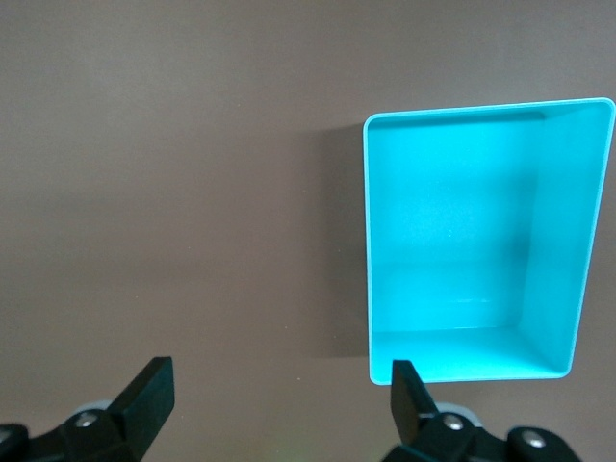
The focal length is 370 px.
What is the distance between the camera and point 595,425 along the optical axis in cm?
58.4

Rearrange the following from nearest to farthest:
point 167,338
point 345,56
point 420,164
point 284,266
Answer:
point 345,56 < point 420,164 < point 284,266 < point 167,338

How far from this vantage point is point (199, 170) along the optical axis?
486 millimetres

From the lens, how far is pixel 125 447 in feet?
0.300

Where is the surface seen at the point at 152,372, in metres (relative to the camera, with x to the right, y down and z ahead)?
(-0.057, 0.050, 0.133)

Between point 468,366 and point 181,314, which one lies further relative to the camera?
point 181,314

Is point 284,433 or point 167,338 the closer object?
point 167,338

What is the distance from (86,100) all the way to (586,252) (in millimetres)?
613

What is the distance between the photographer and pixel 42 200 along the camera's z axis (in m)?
0.504

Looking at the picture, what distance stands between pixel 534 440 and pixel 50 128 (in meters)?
0.579

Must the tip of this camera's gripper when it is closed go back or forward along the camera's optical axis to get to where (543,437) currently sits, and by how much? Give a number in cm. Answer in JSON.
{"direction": "back", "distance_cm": 7.0}

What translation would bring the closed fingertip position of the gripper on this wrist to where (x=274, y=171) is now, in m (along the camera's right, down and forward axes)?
(-0.035, -0.139, 0.320)

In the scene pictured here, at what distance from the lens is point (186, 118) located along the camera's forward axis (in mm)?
468

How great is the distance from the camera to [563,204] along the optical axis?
43.0 cm

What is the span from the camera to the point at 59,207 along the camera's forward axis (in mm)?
506

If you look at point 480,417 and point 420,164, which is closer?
point 420,164

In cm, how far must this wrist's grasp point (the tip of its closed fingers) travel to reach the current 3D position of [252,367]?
44.0

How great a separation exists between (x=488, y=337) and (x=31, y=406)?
727mm

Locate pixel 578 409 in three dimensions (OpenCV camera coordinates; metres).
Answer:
(0.419, 0.276, 0.576)

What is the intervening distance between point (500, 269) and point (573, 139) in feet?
0.616

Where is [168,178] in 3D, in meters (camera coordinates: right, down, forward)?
(-0.187, -0.071, 0.490)

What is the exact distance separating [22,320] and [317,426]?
48.5 cm

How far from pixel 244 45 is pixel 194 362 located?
1.490ft

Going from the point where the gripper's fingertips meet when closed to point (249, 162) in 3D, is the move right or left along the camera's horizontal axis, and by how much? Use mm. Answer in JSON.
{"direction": "left", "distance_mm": 67}

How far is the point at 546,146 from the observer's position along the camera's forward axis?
0.458m

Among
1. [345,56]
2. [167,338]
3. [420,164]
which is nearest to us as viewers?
[345,56]

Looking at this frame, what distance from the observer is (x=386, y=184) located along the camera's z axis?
1.589 feet
